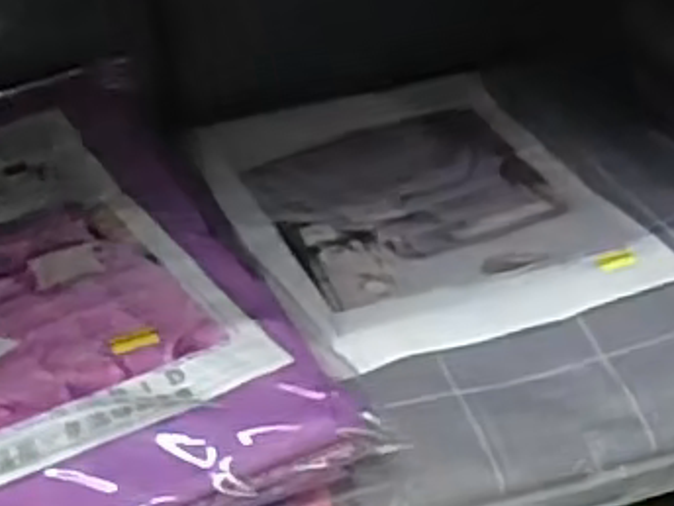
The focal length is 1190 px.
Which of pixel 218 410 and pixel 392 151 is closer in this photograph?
pixel 218 410

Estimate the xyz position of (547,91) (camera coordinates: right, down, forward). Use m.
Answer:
(0.138, -0.105, 0.804)

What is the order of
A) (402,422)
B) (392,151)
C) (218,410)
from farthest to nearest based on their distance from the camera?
(392,151) → (402,422) → (218,410)

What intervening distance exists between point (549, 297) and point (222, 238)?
0.570 feet

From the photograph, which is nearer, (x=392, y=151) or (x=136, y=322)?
(x=136, y=322)

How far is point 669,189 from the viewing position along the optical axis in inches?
27.92

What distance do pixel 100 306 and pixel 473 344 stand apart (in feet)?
0.605

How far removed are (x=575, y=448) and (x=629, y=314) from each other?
9.2 centimetres

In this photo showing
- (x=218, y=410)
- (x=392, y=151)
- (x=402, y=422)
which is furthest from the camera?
(x=392, y=151)

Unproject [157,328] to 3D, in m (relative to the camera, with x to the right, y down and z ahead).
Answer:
(-0.085, 0.036, 0.559)

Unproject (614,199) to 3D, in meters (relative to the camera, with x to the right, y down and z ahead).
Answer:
(0.161, -0.030, 0.704)

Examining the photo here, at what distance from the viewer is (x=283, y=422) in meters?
0.497

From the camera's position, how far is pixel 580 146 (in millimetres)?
757

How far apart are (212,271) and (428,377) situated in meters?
0.119

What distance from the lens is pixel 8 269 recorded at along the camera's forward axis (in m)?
0.607

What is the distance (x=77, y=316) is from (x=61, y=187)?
0.120m

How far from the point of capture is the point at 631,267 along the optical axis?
0.638 m

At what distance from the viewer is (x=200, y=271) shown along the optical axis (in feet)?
1.948

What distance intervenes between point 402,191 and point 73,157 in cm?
19.3

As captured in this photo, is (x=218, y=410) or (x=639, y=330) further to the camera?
(x=639, y=330)

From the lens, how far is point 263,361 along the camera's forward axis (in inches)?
20.92

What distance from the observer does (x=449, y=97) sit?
2.695 ft

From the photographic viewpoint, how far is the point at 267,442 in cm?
49.0
